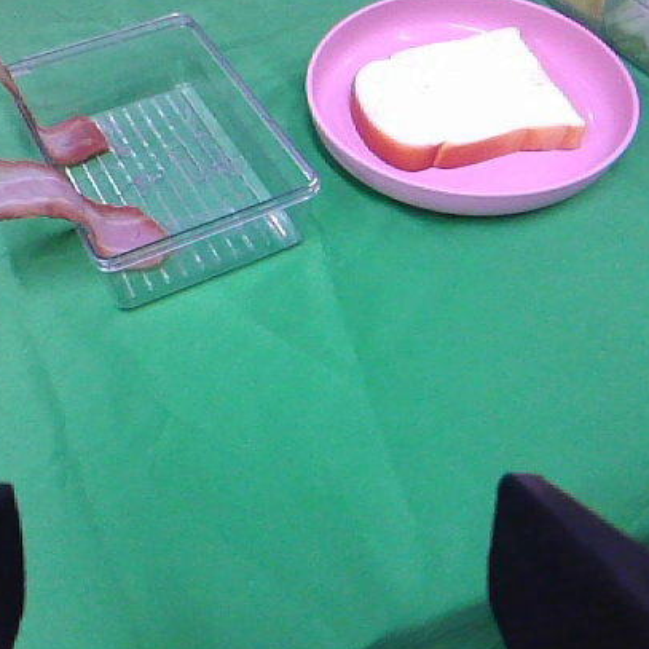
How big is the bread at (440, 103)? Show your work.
Physical size: about 13.1 cm
Edge pixels: (352, 117), (555, 85)
Size in the image = sqrt((555 - 352)^2 + (117 - 85)^2) = 206 px
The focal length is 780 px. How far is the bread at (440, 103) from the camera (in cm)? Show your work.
Depth = focal length * physical size / size in the image = 780 * 13.1 / 206 = 49.6 cm
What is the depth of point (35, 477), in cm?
38.6
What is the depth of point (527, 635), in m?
0.108
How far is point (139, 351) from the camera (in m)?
0.428
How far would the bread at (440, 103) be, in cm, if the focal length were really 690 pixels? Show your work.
Depth = focal length * physical size / size in the image = 690 * 13.1 / 206 = 43.9 cm
